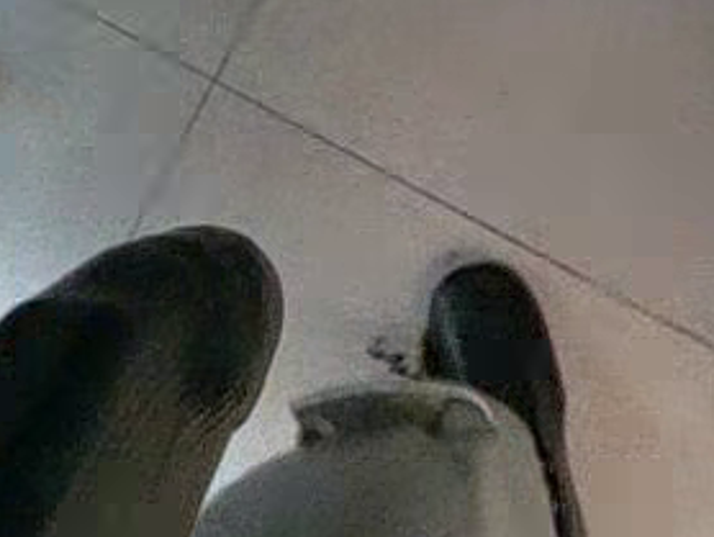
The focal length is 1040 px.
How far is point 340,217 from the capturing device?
63.6 cm

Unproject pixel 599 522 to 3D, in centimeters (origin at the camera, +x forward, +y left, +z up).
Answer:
(61.9, -14.5, -15.1)

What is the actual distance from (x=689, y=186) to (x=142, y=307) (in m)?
0.554

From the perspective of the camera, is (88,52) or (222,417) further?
(88,52)

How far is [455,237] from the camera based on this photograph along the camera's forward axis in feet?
2.044

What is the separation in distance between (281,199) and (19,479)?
578mm

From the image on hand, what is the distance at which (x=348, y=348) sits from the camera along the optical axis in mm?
641

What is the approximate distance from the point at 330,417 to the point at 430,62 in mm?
352

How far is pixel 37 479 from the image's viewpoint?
68mm

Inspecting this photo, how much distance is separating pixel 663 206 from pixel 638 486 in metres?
0.167

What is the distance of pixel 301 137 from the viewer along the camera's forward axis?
0.637m

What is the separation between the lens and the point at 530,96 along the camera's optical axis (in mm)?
608

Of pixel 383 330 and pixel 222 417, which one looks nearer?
pixel 222 417

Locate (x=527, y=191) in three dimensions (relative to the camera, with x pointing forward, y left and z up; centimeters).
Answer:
(61.2, -10.3, 4.6)

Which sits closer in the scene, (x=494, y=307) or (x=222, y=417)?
(x=222, y=417)

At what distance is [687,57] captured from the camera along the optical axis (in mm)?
587

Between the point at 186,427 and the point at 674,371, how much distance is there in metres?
0.554

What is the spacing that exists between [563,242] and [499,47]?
4.86 inches

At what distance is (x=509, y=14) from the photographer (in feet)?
1.990

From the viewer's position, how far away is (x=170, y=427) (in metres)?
0.085

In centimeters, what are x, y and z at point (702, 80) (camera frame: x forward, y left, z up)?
(58.6, -20.4, 11.0)
